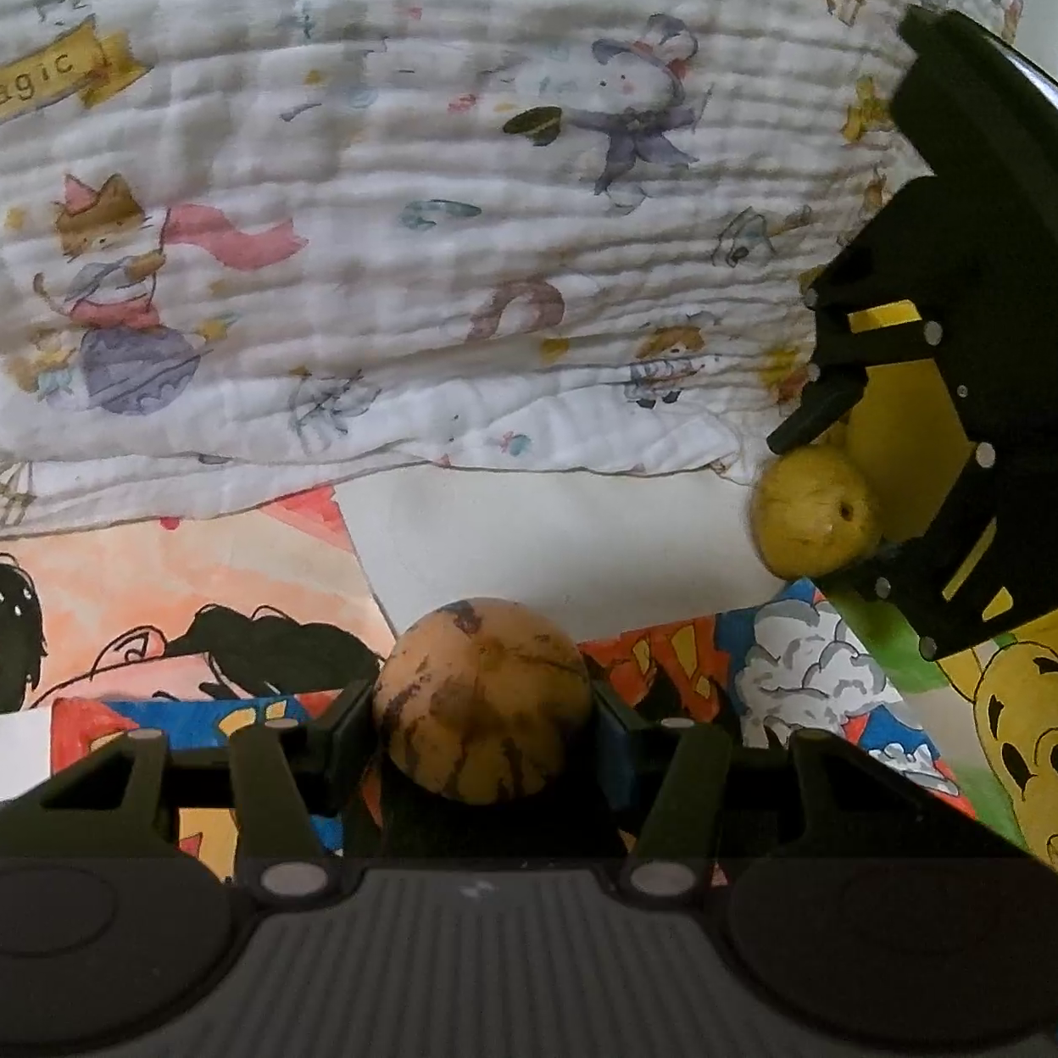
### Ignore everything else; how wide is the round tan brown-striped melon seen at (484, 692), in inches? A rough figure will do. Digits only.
2

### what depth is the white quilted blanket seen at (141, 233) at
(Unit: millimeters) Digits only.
141

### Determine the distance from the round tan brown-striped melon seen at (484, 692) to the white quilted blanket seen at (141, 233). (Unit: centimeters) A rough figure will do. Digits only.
15

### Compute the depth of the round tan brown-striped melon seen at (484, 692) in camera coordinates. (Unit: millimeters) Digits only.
131

